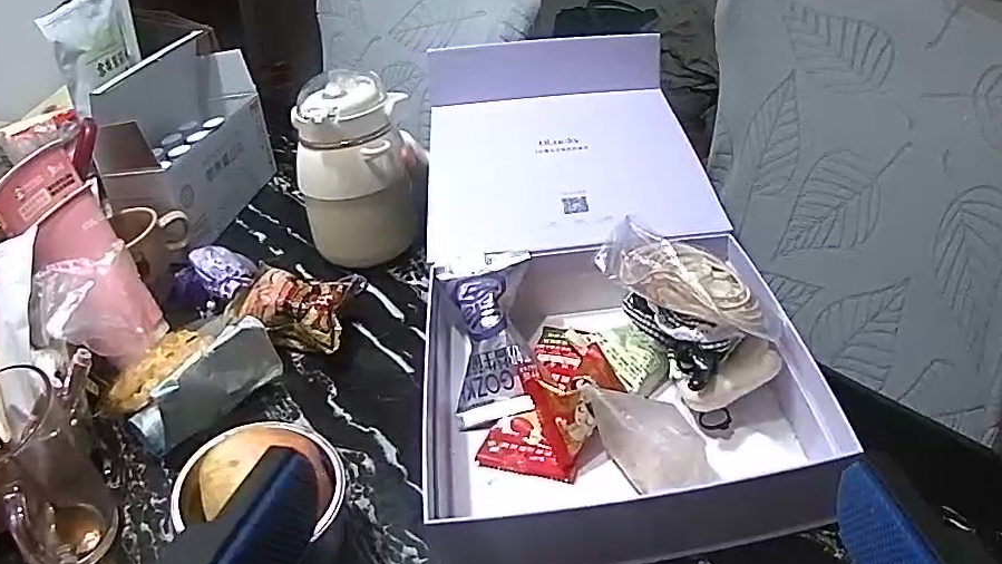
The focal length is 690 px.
> If the frame were rotated by two half-turns, where would the purple pouch sit relative to the brown wrapper, left or right?
right
> If the purple pouch and the pink cup were packed in a box in reverse order from how the photo shows them, which side would the pink cup be on, right or left?
right
> Sharing only one half of the picture, right or left, which half would mostly show the brown wrapper?
left
> If the pink cup is the target, which direction of camera turn would correct the aim, left or right?
left
